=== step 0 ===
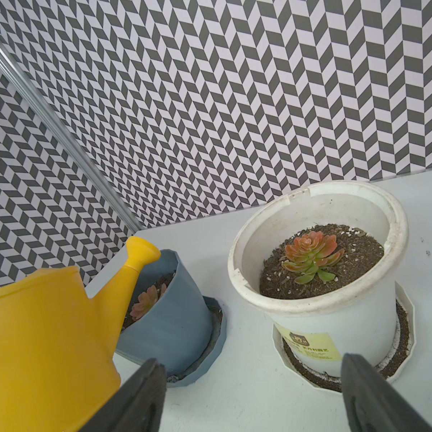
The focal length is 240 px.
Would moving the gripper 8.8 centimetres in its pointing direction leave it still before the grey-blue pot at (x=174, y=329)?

Yes.

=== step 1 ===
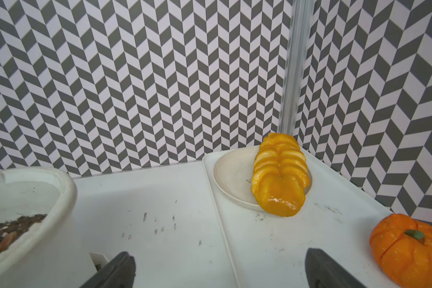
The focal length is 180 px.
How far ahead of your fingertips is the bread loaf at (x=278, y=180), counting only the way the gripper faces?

17.3 centimetres.

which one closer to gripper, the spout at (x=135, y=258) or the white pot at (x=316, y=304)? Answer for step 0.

The white pot.

